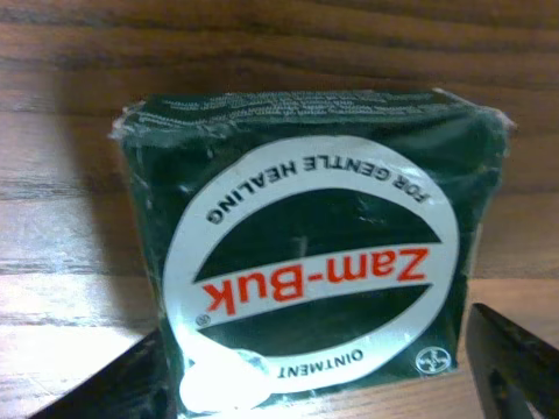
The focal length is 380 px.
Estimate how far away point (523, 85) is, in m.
0.093
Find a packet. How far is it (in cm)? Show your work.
Position in the image: (311, 192)
Opposite edges: (147, 262), (486, 203)
Span in pixels = √((486 − 147)² + (262 − 203)²) = 344 px
Real span ≈ 6.5 cm
Distance from the camera = focal length × real span ÷ span in pixels = 380 × 6.5 ÷ 344 = 7.2 cm
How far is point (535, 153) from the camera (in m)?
0.101
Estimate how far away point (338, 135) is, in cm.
6.4
